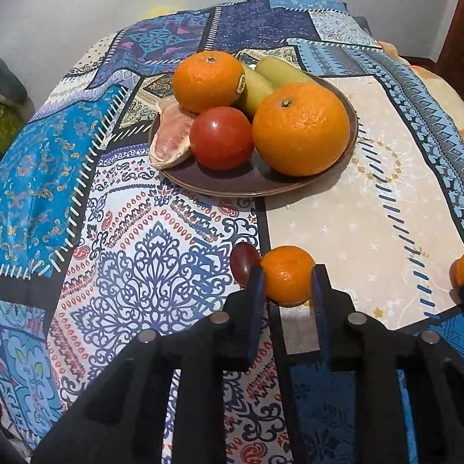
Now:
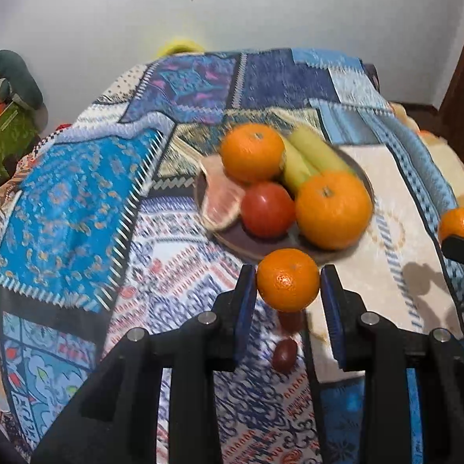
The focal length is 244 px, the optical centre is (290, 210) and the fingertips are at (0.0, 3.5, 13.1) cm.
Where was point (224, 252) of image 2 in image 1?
[177, 194]
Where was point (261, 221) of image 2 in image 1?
[211, 149]
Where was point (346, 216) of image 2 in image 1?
[311, 130]
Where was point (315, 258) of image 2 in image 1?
[280, 190]
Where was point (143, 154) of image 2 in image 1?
[105, 111]
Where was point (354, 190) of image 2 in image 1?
[321, 97]
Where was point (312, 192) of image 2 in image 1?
[269, 107]
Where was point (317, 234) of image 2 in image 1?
[279, 158]
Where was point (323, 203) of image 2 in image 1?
[281, 117]
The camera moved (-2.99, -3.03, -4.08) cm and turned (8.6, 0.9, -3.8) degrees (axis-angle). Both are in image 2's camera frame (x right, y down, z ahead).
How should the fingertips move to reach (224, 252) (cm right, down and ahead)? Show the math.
Same point in image 1: (177, 194)
Lens distortion: too large to triangulate
Depth ≈ 21.2 cm
Right of the camera ≈ -5.9 cm
Down from the camera ≈ 3.9 cm
From the fingertips = (right, down, depth) - fingertips = (-5.9, 3.9, 21.2) - (0.0, 3.5, 13.1) = (-5.9, 0.4, 8.1) cm
Is that point where the fingertips would close? no
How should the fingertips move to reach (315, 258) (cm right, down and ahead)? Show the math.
Same point in image 1: (280, 190)
Lens distortion: small
Without the rotation = (280, 190) rotated by (-8.6, -0.9, 3.8) degrees = (276, 226)
Disparity in x = 276 - 315 = -39 px
Pixels from centre = 276 - 290 = -14 px
Depth = (focal length × move right - pixels from centre × move ahead) / disparity = (244 × (-2.99) - (-14) × (-4.08)) / (-39) = (-729.56 - 57.12) / (-39) = -786.68 / (-39) = 20.2 cm
Right of the camera = (x - centre x) × depth / focal length = (315 - 290) × 20.2 / 244 = 2.1 cm
Down from the camera = (y - centre y) × depth / focal length = (258 - 210) × 20.2 / 244 = 4.0 cm
From the fingertips = (right, down, depth) - fingertips = (2.1, 4.0, 20.2) - (0.0, 3.5, 13.1) = (2.1, 0.5, 7.1) cm
Is that point where the fingertips would close? no
